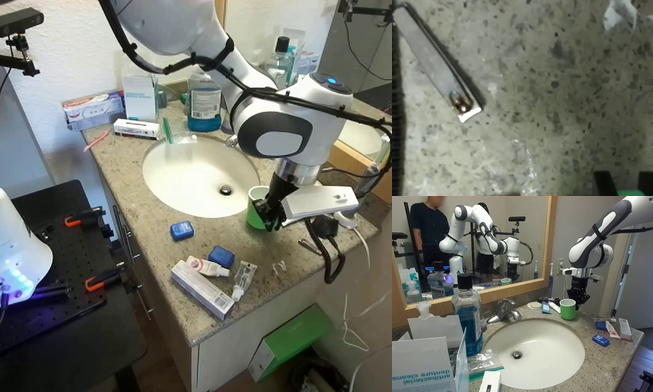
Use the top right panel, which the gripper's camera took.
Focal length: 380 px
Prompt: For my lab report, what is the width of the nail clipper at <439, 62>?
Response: Around 0.5 in

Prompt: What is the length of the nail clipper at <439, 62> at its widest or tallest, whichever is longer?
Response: Around 2.3 in

